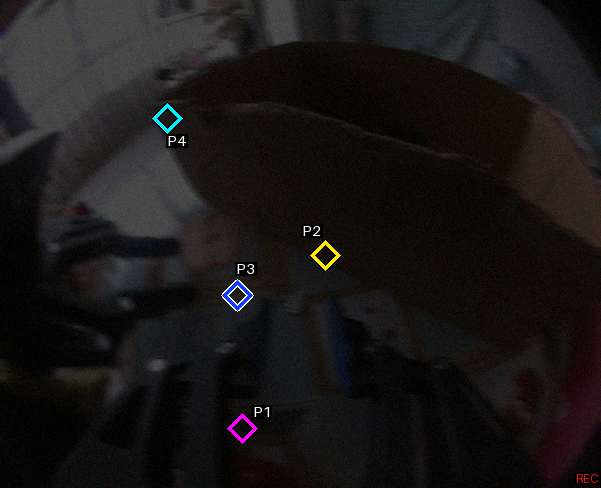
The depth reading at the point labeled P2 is 157 mm.
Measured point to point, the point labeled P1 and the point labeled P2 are 129 mm apart.
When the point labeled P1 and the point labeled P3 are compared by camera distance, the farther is the point labeled P3.
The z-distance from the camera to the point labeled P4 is 123 mm.
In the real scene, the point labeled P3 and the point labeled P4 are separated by 138 mm, point to point.
